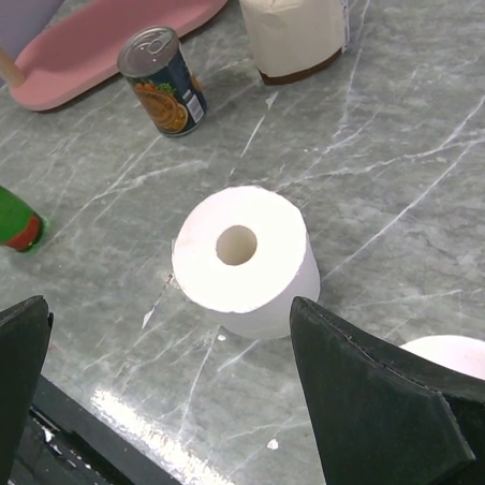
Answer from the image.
(1) If the gripper drifted off the white paper towel roll near column 243, row 254 and ended up over the small tin can near column 151, row 63, which way did it drift, right or left?
(A) left
(B) right
Solution: A
(2) If you cut the picture in two and binned the half without the small tin can near column 151, row 63, which half, right or left, did you bin?
(A) right
(B) left
Solution: A
